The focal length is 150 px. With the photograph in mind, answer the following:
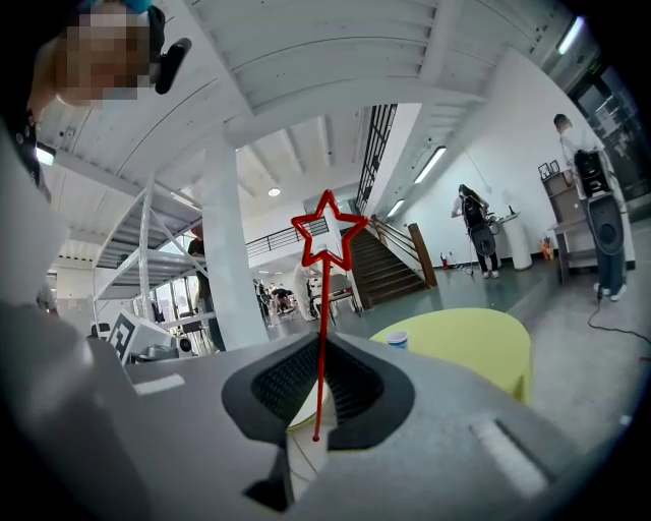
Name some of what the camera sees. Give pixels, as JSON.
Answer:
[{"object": "thin red star stick", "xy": [322, 336]}]

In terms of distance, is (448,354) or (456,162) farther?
(456,162)

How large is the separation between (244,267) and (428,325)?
1.169m

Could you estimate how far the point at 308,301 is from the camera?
3290 mm

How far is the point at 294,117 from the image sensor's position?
3.849 ft

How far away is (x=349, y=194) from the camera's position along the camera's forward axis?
758.7 centimetres

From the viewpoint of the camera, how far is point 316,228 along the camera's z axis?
23.114ft

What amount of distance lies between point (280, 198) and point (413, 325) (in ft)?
26.237

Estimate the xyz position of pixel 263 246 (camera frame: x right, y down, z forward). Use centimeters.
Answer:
(-301.5, -53.2, 721.7)

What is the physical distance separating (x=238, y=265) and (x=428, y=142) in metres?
3.526

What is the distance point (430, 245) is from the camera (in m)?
3.977

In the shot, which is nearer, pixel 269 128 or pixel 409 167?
pixel 269 128

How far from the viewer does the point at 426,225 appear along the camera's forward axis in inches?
152.82

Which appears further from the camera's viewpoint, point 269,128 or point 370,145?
point 370,145

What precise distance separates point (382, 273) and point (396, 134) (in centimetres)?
262.8

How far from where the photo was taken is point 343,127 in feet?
16.424

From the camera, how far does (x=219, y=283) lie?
0.875 meters

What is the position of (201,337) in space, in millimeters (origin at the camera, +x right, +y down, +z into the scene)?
(-2995, 1936, 2878)
